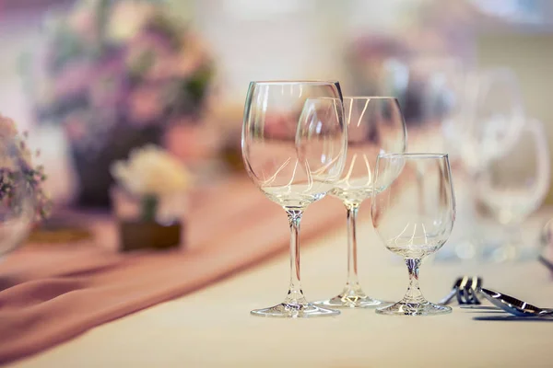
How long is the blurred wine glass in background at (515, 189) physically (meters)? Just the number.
0.2
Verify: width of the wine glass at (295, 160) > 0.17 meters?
no
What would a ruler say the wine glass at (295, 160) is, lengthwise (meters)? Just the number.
0.2
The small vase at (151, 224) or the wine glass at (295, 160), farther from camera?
small vase
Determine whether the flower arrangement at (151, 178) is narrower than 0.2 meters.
yes
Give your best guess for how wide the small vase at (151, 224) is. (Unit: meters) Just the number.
0.1
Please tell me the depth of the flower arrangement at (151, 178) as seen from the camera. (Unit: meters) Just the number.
1.7
